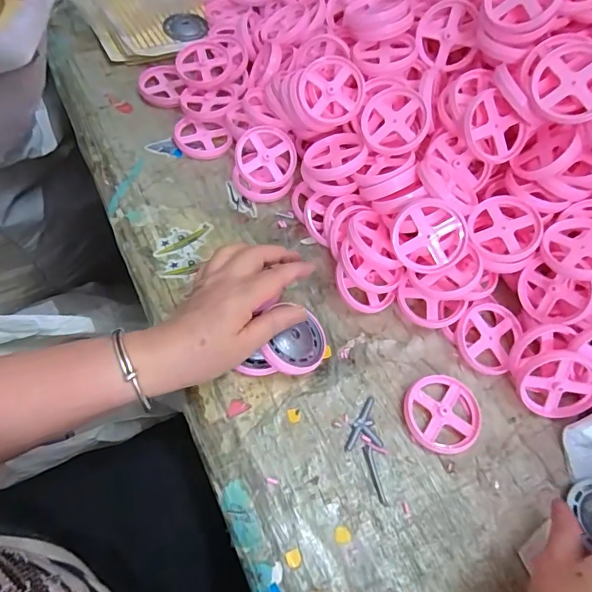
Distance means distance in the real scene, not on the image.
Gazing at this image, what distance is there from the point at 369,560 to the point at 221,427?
148 mm

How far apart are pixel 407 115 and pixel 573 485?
356 mm

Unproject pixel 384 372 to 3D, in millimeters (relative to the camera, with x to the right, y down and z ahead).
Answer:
(80, 69, 407)

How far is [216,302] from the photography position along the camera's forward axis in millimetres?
336

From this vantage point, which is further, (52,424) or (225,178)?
(225,178)

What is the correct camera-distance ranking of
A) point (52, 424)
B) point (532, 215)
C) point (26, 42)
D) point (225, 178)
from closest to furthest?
point (52, 424) → point (26, 42) → point (532, 215) → point (225, 178)

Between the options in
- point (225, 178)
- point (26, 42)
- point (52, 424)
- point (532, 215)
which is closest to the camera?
point (52, 424)

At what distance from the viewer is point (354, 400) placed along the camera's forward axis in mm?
391

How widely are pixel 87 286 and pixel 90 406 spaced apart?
684 millimetres

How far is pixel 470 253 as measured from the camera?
1.321ft

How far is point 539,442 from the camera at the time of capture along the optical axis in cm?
38.8

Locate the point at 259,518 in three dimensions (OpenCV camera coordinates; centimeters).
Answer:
(-2.6, 16.4, 34.3)

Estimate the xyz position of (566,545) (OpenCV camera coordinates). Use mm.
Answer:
(183, 168, 305)

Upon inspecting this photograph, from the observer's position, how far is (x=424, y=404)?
0.39 meters

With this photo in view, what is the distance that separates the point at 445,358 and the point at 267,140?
296 mm

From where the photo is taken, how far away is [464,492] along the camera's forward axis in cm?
36.4

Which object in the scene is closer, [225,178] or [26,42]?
[26,42]

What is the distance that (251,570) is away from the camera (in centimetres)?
33.3

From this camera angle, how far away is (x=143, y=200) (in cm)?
47.3

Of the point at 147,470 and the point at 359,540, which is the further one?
the point at 147,470

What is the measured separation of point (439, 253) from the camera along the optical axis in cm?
40.1

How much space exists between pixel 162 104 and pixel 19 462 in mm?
403

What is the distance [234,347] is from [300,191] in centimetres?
22.0
